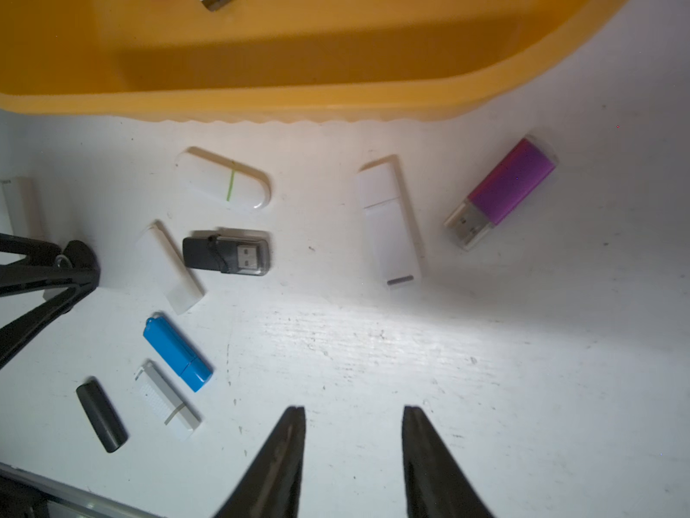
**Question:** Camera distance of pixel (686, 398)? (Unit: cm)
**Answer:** 12.4

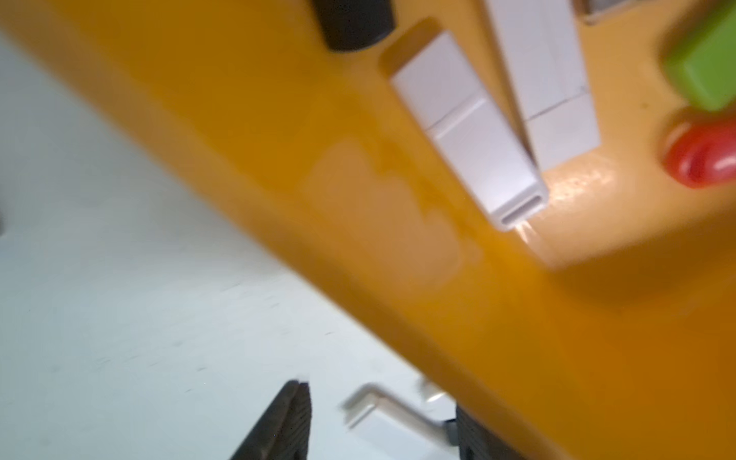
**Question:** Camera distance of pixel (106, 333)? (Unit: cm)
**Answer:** 13.8

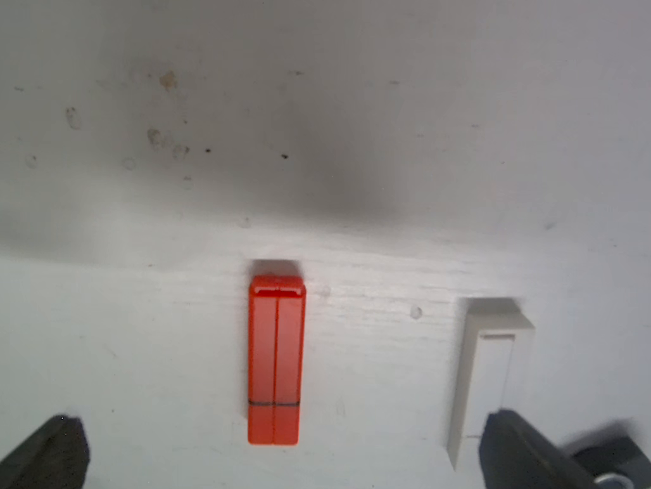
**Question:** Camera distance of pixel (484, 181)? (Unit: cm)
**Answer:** 12.2

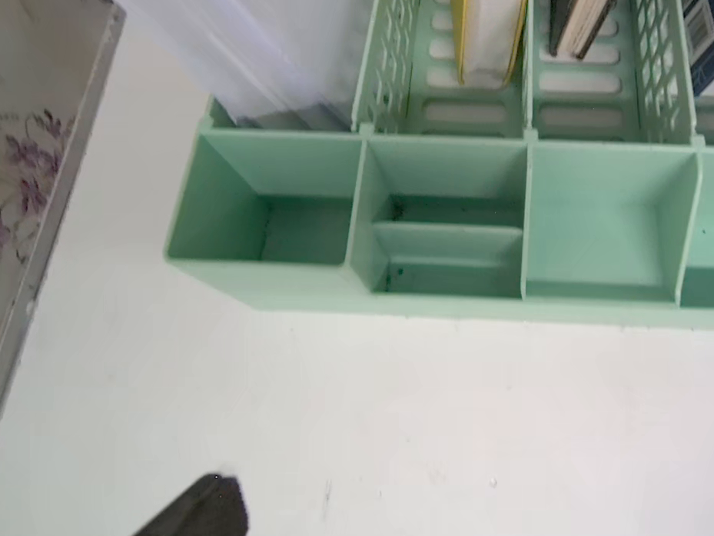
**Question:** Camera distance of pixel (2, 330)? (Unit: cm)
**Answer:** 43.4

